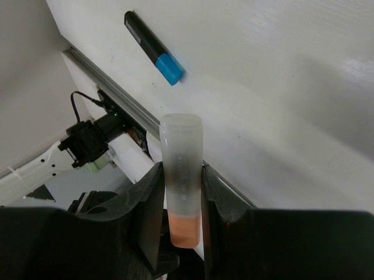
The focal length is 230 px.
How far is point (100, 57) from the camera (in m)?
0.461
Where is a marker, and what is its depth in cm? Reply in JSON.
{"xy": [181, 175], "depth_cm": 13.9}
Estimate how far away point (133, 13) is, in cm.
28.2
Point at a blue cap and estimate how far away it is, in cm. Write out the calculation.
Pixel: (169, 69)
Edges: (159, 58), (179, 80)
Span in the image = sqrt((179 - 159)**2 + (80 - 58)**2) = 30 px
Actual span ~ 3.5 cm
Distance = focal length * actual span / span in the image = 230 * 3.5 / 30 = 26.8 cm
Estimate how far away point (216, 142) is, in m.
0.315
